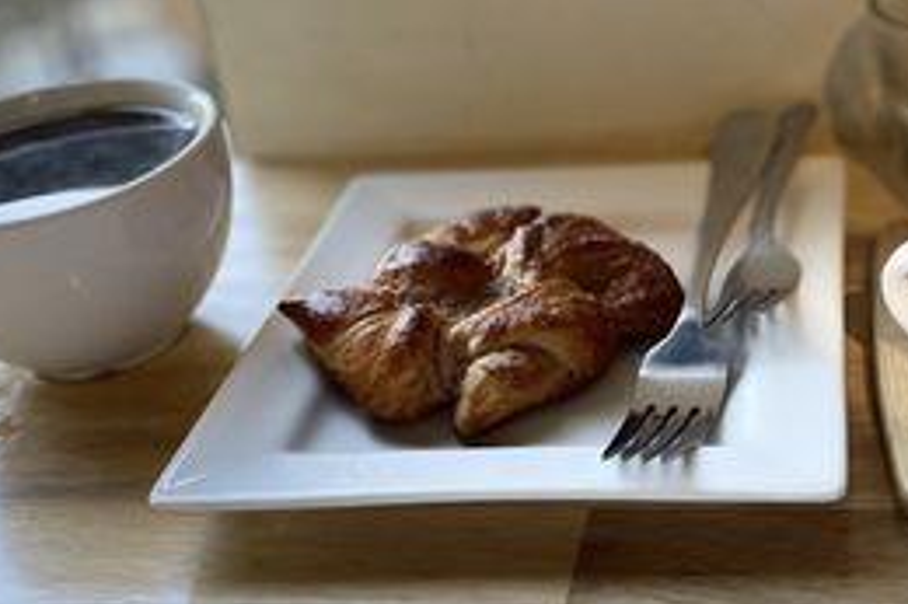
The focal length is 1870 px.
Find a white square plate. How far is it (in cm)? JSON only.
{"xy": [560, 441], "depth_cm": 52.4}
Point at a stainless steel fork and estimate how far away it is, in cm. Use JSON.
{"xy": [693, 340], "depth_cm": 53.5}
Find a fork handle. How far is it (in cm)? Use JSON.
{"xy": [728, 193], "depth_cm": 61.4}
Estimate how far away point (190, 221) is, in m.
0.555
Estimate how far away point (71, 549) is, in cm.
51.7
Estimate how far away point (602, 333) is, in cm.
54.6
